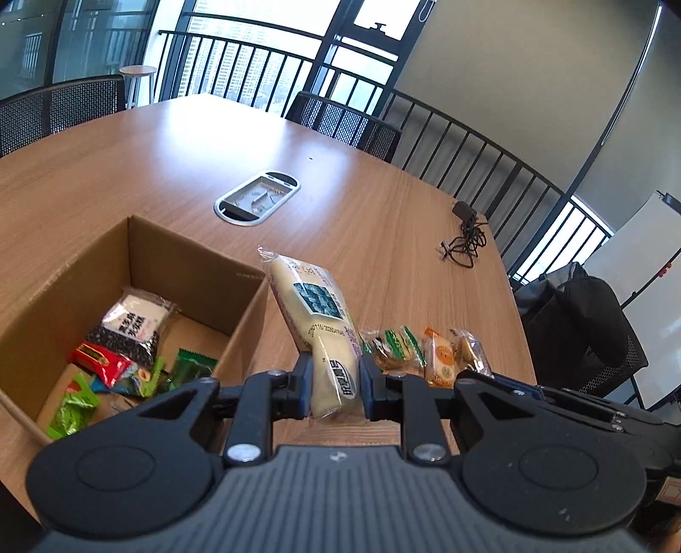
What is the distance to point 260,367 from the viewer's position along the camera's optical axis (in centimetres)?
31.0

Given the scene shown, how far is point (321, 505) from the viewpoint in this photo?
0.046 m

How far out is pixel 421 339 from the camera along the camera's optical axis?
1.430 feet

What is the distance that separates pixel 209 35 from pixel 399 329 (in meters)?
2.248

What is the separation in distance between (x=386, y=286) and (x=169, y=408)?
44.1 centimetres

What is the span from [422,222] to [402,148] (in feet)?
3.814

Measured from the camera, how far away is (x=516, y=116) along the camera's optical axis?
4.729ft

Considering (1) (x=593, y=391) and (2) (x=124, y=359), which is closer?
(2) (x=124, y=359)

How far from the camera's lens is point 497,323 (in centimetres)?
55.2

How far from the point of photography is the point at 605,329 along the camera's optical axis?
0.559m

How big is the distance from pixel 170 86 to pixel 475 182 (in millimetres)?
2239

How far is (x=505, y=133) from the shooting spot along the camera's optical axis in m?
1.513

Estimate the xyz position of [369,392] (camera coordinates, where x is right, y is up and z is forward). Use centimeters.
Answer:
(1.2, -3.8, 11.0)

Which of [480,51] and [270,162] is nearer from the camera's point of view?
[270,162]

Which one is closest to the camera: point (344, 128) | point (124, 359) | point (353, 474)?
point (353, 474)

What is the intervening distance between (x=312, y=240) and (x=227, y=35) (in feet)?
7.195

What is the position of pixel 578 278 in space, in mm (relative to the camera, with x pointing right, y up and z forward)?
(591, 19, 616)

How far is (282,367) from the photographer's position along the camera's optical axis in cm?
32.1

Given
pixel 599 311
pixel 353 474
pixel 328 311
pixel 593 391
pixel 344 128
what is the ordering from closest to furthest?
pixel 353 474 < pixel 328 311 < pixel 599 311 < pixel 593 391 < pixel 344 128

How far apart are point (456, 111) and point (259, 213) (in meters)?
1.577

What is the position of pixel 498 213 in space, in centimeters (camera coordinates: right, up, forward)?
(97.9, 44.5, 172.9)

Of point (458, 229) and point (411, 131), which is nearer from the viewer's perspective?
point (458, 229)

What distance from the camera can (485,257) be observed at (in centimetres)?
76.1
